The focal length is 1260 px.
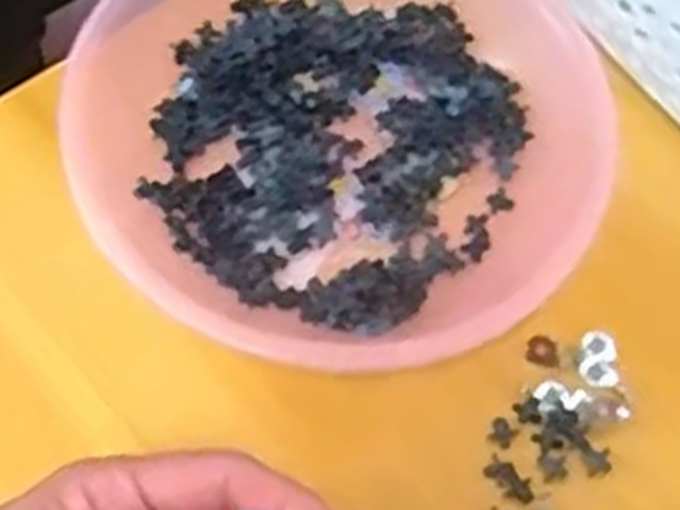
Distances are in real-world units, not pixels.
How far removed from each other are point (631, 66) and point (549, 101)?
0.127ft

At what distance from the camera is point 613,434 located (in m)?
0.432

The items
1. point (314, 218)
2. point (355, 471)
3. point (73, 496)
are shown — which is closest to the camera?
point (73, 496)

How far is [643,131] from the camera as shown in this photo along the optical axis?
0.485 m

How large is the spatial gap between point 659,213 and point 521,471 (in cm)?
11.7

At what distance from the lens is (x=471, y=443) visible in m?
0.427

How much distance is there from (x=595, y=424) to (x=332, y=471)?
0.093 meters

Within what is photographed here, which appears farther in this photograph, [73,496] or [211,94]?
[211,94]

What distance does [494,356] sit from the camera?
44.0 cm

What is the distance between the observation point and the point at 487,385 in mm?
436

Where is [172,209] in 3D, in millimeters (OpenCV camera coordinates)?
(-60, -16, 451)

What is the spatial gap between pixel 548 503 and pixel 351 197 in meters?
0.131

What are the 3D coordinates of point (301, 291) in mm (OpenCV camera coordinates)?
(-13, 13, 445)

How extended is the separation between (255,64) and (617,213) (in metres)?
0.149

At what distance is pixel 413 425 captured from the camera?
42.6 centimetres

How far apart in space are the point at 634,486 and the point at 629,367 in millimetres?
43

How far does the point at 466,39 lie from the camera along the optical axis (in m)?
0.490

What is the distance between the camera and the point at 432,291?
0.448 meters

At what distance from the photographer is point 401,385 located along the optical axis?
1.417ft

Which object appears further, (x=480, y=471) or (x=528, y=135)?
(x=528, y=135)

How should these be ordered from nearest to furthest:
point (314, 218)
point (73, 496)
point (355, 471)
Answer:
point (73, 496) < point (355, 471) < point (314, 218)

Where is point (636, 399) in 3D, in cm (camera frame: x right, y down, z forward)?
(10.5, 5.1, 44.0)

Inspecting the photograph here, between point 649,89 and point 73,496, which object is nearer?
point 73,496
